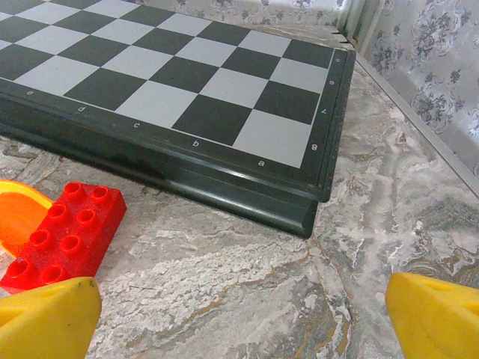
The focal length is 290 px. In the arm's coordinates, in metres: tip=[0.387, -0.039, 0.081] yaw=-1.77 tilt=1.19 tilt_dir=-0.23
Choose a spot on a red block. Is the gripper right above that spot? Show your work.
Red block: at (67, 248)
Spot straight below the gripper: (234, 343)
Gap right in the image ≈ -0.083 m
Gap up in the image ≈ 0.035 m
Image right, in the arm's axes = (cos(yaw), sin(yaw)) = (cos(-1.77), sin(-1.77)) = (-0.198, -0.980)
Image up, in the arm's axes = (-sin(yaw), cos(yaw)) = (0.980, -0.198)
Move = gap right · image right + gap up · image up = -0.083 · (-0.198, -0.980) + 0.035 · (0.980, -0.198) = (0.051, 0.074) m
Target = tip + move = (0.387, -0.039) + (0.051, 0.074) = (0.438, 0.035) m
Length of the move = √(0.051² + 0.074²) = 0.090 m
Lined up (within 0.02 m)? 0.090 ≥ 0.02, so no
